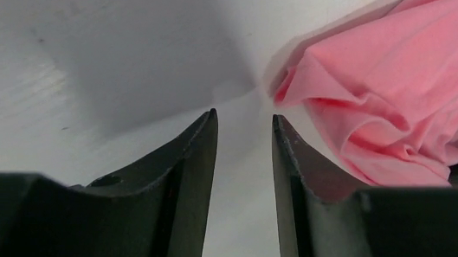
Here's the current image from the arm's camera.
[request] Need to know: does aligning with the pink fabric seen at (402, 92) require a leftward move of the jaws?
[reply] no
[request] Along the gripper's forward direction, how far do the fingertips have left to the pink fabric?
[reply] roughly 1.9 in
